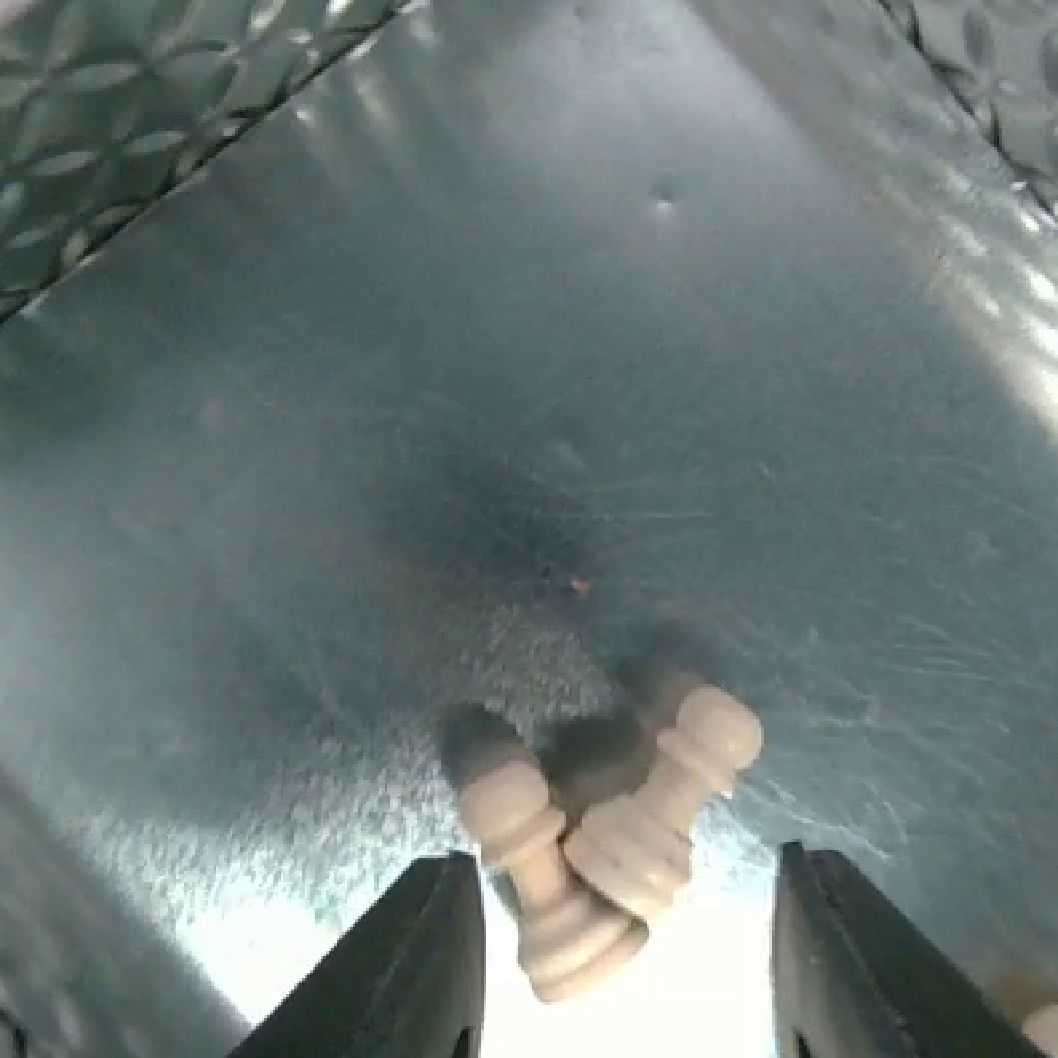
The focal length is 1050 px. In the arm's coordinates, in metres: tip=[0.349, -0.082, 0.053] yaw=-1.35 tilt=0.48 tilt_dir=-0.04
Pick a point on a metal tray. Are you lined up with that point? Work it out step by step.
Metal tray: pixel (362, 311)
Where the gripper would land: (596, 824)
Error right in the image ≈ -0.028 m
Error up in the image ≈ 0.065 m
Image right, in the arm's axes = (cos(yaw), sin(yaw)) = (cos(-1.35), sin(-1.35)) = (0.219, -0.976)
Image up, in the arm's axes = (-sin(yaw), cos(yaw)) = (0.976, 0.219)
Move = error right × image right + error up × image up = -0.028 × (0.219, -0.976) + 0.065 × (0.976, 0.219) = (0.057, 0.042) m
Goal = tip + move = (0.349, -0.082) + (0.057, 0.042) = (0.406, -0.040) m
Length of the move = √(0.057² + 0.042²) = 0.071 m
Lined up (within 0.02 m)? 0.071 ≥ 0.02, so no
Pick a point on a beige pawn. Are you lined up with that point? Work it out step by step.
Beige pawn: pixel (629, 850)
Where the gripper would land: (596, 824)
Error right in the image ≈ 0.004 m
Error up in the image ≈ -0.003 m
Image right, in the arm's axes = (cos(yaw), sin(yaw)) = (cos(-1.35), sin(-1.35)) = (0.219, -0.976)
Image up, in the arm's axes = (-sin(yaw), cos(yaw)) = (0.976, 0.219)
Move = error right × image right + error up × image up = 0.004 × (0.219, -0.976) + (-0.003) × (0.976, 0.219) = (-0.002, -0.005) m
Goal = tip + move = (0.349, -0.082) + (-0.002, -0.005) = (0.347, -0.087) m
Length of the move = √((-0.002)² + (-0.005)²) = 0.005 m
Lined up (within 0.02 m)? 0.005 < 0.02, so yes
